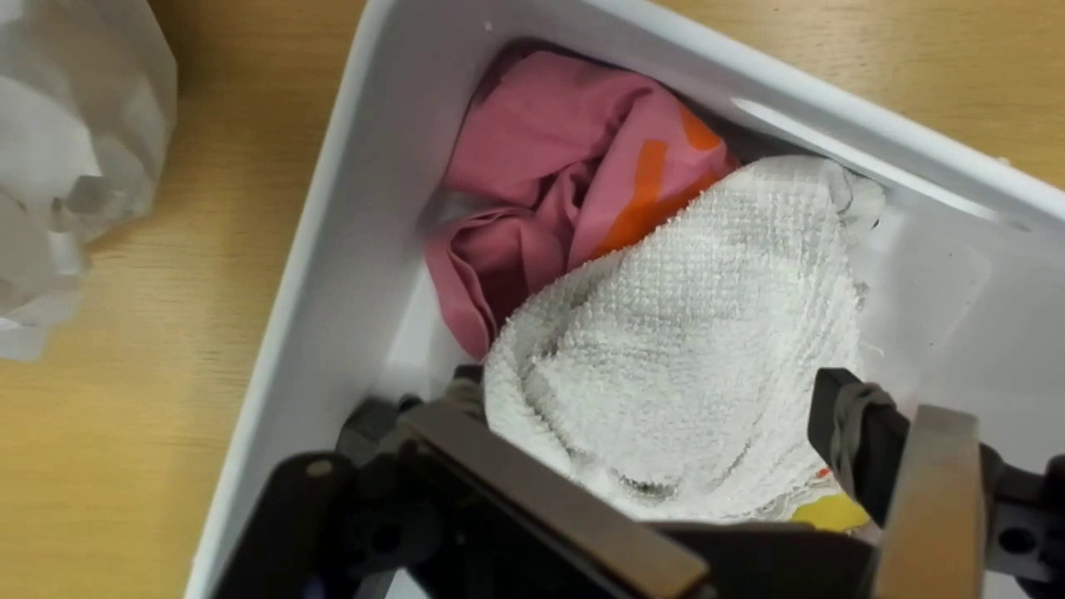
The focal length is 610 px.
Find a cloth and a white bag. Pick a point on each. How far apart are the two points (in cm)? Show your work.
Cloth: at (586, 148), depth ≈ 24.8 cm
White bag: at (86, 59), depth ≈ 22.4 cm
Gap in the image plane ≈ 18.7 cm
Depth gap = 24.8 - 22.4 = 2.4 cm
Total distance = √(gap in the image plane² + depth gap²) = √(18.7² + 2.4²) = 18.9 cm
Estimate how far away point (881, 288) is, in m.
0.310
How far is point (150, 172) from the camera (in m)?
0.282
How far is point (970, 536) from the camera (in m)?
0.085
